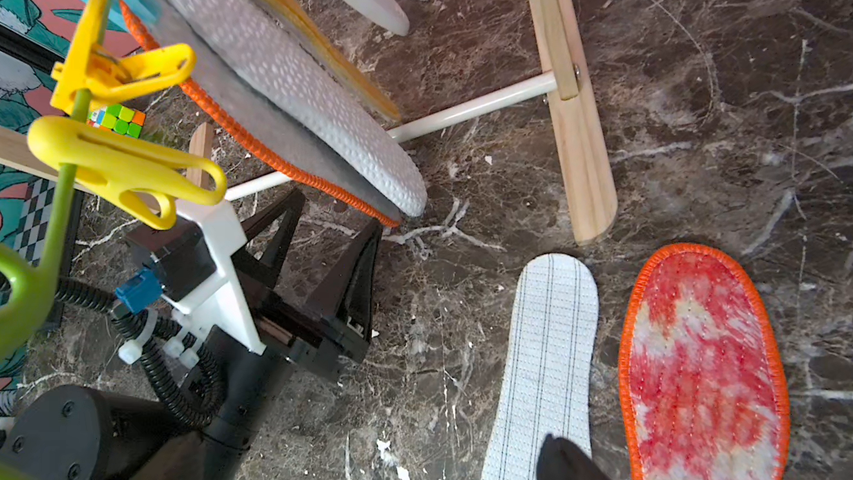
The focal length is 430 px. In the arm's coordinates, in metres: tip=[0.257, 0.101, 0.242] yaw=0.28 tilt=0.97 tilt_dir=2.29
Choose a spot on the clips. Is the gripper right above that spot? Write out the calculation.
Clips: at (125, 167)
Going straight down, the gripper lands at: (558, 418)
Error right in the image ~ -0.085 m
Error up in the image ~ 0.080 m
Image right, in the arm's axes = (cos(yaw), sin(yaw)) = (cos(0.28), sin(0.28)) = (0.961, 0.276)
Image up, in the arm's axes = (-sin(yaw), cos(yaw)) = (-0.276, 0.961)
Move = error right * image right + error up * image up = -0.085 * (0.961, 0.276) + 0.080 * (-0.276, 0.961) = (-0.104, 0.053) m
New position = tip + move = (0.257, 0.101) + (-0.104, 0.053) = (0.153, 0.154) m
Length of the move = sqrt((-0.104)**2 + 0.053**2) = 0.117 m
Lined up (within 0.02 m)? 0.117 >= 0.02, so no
